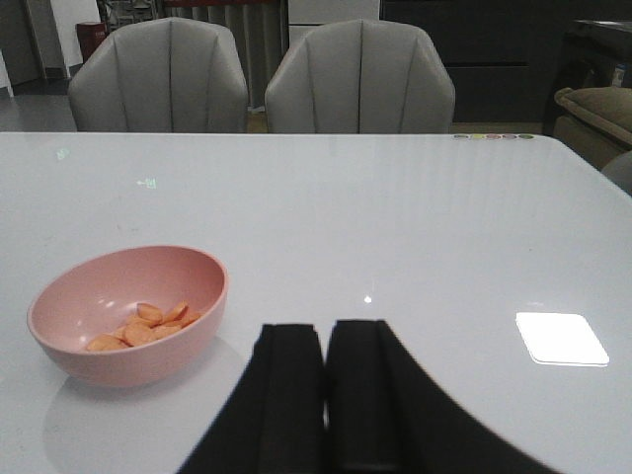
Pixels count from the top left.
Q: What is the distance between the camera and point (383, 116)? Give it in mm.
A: 1283 millimeters
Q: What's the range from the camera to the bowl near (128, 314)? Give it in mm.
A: 386 millimeters
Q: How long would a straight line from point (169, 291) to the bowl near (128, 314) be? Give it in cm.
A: 3.5 centimeters
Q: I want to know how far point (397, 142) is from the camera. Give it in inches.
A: 33.6 inches
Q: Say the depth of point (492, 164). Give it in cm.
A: 74.1 centimeters
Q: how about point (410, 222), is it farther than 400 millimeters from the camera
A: Yes
